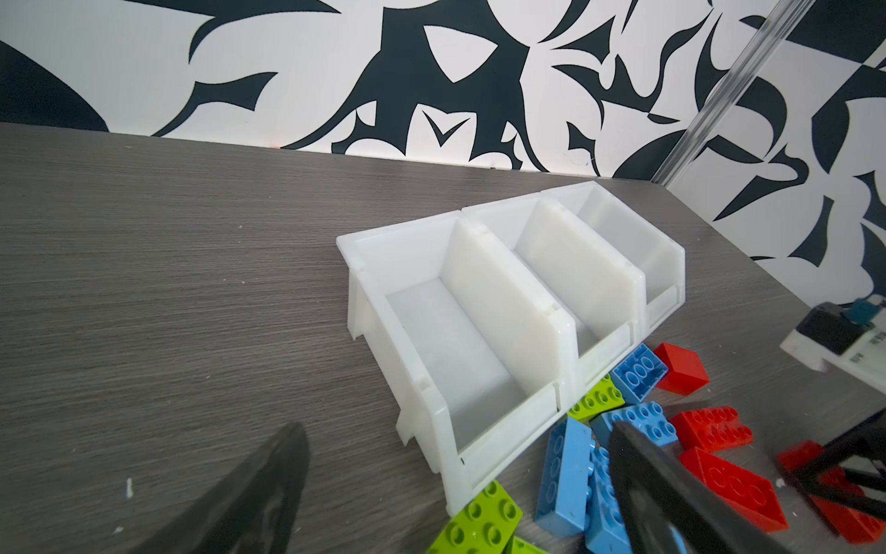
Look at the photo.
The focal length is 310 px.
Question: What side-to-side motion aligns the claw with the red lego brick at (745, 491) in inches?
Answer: right: 9.1

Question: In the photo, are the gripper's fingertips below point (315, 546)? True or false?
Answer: false

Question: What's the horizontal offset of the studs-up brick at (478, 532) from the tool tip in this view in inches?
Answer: right: 0.6

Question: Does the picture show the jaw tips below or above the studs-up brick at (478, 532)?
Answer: above

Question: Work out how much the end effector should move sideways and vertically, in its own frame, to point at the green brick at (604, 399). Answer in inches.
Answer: right: 5.3 and down: 5.2

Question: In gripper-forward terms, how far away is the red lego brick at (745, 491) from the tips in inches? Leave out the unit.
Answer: 3.1

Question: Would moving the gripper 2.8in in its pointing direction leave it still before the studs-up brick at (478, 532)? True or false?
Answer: false

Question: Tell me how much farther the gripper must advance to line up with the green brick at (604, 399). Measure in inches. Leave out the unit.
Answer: 5.1

